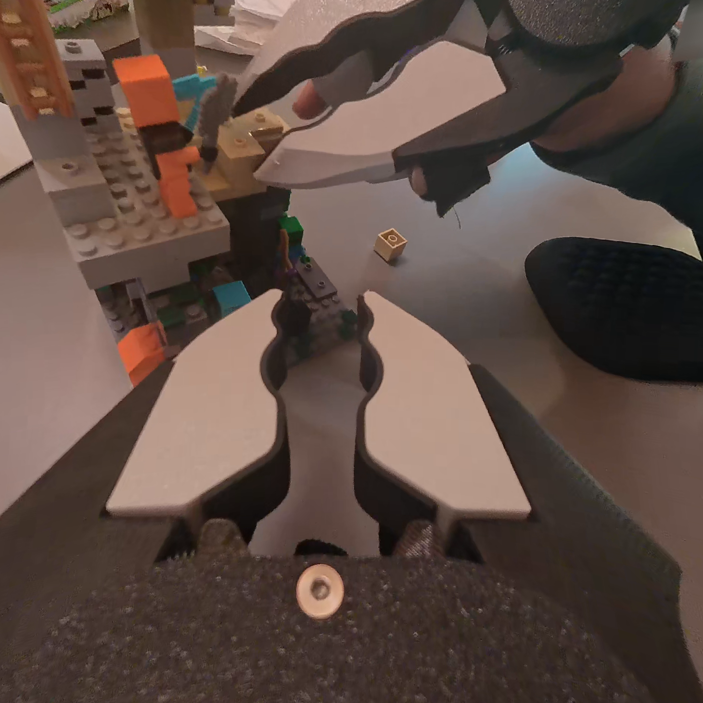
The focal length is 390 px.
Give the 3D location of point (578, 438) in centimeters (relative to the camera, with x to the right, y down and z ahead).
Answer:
(13.2, 4.9, 24.2)

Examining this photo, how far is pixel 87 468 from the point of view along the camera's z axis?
0.066 metres

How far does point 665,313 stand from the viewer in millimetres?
297

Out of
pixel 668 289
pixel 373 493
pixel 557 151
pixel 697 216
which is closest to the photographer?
pixel 373 493

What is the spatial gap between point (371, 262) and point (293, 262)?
0.066m

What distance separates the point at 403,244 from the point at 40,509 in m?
0.257

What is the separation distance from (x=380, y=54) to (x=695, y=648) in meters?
0.294

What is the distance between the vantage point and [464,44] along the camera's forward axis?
12.4 centimetres

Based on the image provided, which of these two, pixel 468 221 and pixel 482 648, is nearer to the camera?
pixel 482 648

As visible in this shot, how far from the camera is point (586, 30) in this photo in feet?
0.375

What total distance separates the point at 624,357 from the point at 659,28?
0.200 meters

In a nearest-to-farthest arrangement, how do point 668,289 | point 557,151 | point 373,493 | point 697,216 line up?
point 373,493 < point 557,151 < point 697,216 < point 668,289

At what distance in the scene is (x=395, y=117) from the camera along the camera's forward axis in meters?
0.129

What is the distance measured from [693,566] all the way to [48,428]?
0.321 meters

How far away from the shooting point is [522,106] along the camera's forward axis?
0.123 m

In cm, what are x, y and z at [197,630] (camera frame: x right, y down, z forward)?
(-1.8, 3.2, 4.7)

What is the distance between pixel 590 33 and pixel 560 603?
0.485ft

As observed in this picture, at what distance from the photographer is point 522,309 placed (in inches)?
11.48

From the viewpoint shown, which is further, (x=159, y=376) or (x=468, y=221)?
(x=468, y=221)

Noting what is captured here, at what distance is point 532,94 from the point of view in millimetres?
122

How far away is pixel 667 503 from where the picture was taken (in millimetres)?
235

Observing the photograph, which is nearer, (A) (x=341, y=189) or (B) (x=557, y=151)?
(B) (x=557, y=151)

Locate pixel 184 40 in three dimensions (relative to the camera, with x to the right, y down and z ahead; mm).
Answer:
(-62, -116, 131)
